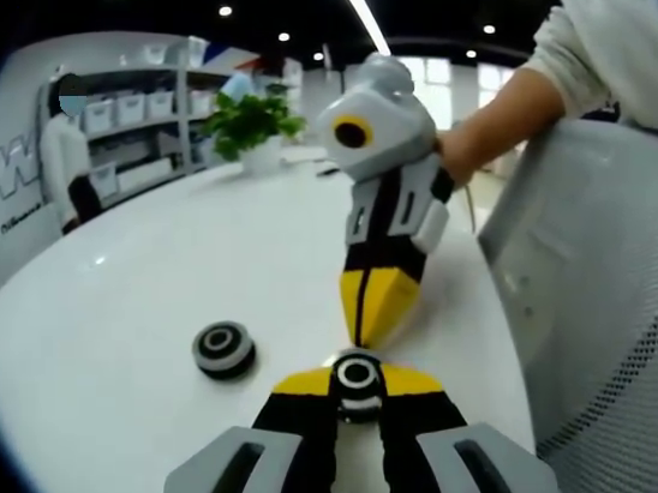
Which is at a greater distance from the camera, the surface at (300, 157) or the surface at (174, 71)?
surface at (174, 71)
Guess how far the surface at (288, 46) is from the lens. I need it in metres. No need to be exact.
3.8
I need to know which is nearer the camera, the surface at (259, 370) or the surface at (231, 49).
surface at (259, 370)
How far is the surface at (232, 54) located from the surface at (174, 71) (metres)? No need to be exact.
1.8
